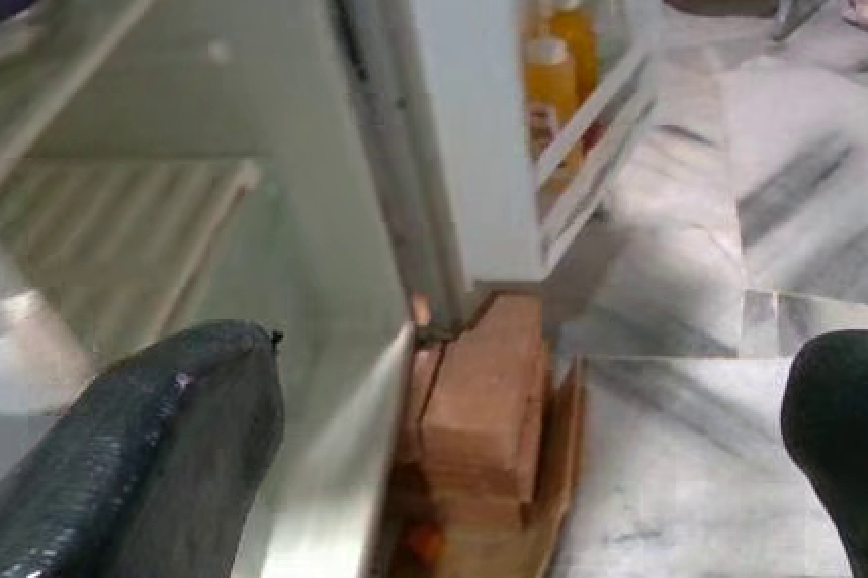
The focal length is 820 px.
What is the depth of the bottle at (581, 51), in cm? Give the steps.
Actual size ≈ 9.8 cm
Opposite edges: (561, 1), (595, 86)
Size in the image = √((595 - 561)² + (86 - 1)²) = 92 px
Depth = focal length × actual size / size in the image = 820 × 9.8 / 92 = 87.3 cm
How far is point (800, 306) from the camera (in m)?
1.173
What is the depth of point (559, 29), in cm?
86.2
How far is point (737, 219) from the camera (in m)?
1.318
